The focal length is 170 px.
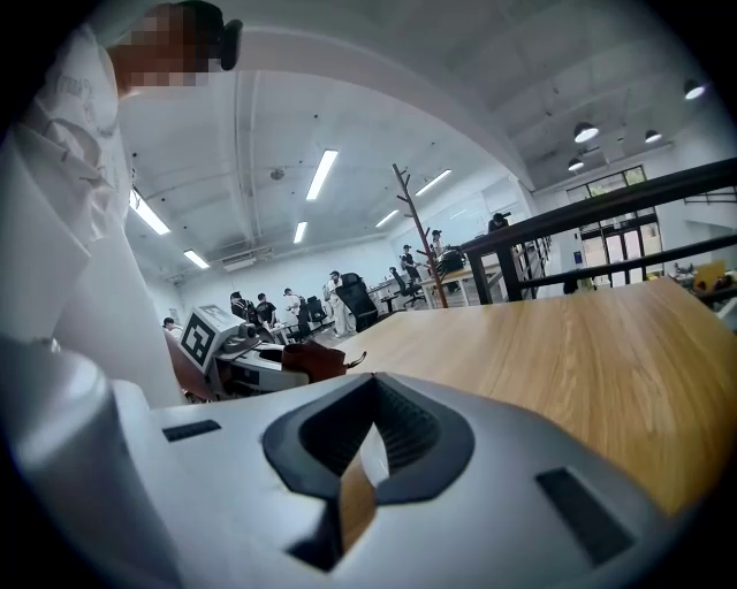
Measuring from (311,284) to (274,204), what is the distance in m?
2.453

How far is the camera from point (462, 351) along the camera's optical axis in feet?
1.304

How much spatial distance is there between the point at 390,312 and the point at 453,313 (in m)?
1.626

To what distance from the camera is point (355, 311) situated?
2058 millimetres

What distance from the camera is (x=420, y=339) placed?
56.1cm

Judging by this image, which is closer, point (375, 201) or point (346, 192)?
point (346, 192)

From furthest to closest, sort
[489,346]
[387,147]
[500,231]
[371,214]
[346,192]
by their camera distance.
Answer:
[371,214] → [346,192] → [387,147] → [500,231] → [489,346]

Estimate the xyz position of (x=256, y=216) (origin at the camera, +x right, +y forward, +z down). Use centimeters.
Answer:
(-281.5, 355.0, -170.3)

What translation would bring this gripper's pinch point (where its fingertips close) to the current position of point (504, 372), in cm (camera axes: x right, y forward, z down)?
(25.6, 15.8, 10.8)

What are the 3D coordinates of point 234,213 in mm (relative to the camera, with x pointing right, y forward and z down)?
(-3040, 3036, -1626)

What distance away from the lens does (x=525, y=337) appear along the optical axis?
32.3 centimetres

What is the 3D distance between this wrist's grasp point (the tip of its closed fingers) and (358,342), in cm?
68.7

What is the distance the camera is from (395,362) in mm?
471

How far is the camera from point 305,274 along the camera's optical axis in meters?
5.043

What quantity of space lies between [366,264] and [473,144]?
4.605 metres

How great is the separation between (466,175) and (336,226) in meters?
4.300

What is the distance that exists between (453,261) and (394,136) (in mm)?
2902

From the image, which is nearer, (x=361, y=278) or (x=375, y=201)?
(x=361, y=278)

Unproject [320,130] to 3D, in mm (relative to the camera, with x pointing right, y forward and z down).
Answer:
(-872, 2227, -2599)

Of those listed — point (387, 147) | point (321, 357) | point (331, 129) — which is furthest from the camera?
point (387, 147)

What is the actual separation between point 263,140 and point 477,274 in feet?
11.049

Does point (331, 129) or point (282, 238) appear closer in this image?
point (331, 129)

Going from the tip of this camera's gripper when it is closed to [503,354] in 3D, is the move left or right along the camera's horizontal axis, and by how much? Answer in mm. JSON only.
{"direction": "right", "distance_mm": 289}

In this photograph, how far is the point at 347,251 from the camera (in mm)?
5544

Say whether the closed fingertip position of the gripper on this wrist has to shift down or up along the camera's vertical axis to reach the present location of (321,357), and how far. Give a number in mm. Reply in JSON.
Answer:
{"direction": "down", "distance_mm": 37}

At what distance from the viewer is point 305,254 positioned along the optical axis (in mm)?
5138

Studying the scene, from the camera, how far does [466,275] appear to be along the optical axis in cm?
164.5
